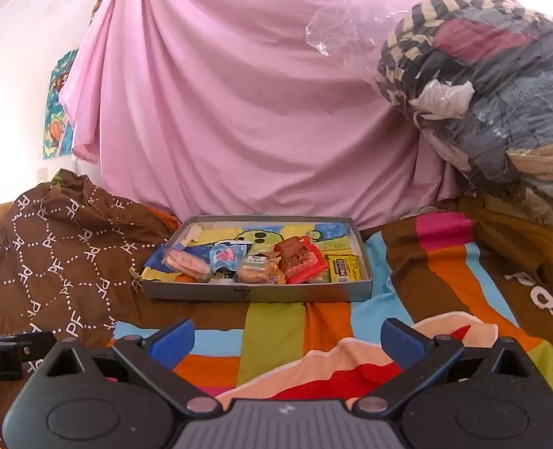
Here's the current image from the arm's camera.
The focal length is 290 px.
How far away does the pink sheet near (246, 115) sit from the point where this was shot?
Measured from the camera, the pink sheet near (246, 115) is 0.619 meters away.
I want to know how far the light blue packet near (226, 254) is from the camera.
The distance from the camera to the light blue packet near (226, 254) is 0.483 meters.
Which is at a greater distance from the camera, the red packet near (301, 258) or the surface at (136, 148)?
As for the red packet near (301, 258) and the surface at (136, 148), the farther away is the surface at (136, 148).
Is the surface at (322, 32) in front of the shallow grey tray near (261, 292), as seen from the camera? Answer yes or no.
No
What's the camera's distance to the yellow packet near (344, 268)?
Along the camera's viewing axis, the yellow packet near (344, 268) is 0.447 meters out.
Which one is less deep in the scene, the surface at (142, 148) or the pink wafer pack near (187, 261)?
Of the surface at (142, 148) and the pink wafer pack near (187, 261), the lower depth value goes to the pink wafer pack near (187, 261).
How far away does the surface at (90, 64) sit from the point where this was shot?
The surface at (90, 64) appears at a camera distance of 0.603 meters.
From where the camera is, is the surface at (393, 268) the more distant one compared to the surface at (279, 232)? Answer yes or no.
No
